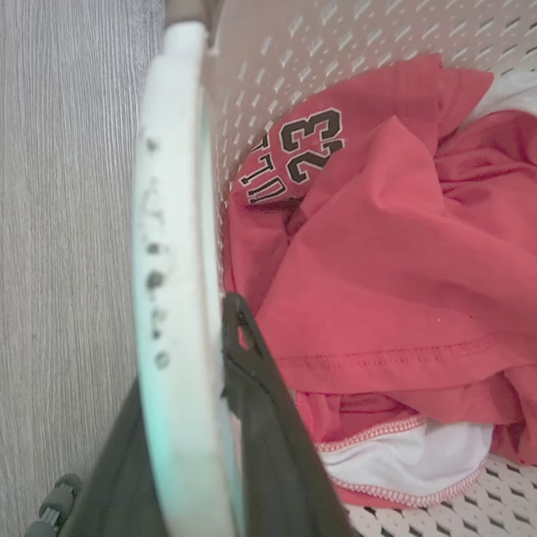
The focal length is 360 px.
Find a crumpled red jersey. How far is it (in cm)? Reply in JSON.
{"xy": [453, 245], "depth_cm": 12.5}
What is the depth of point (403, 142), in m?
0.132
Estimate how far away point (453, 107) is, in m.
0.171
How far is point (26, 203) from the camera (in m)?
0.365
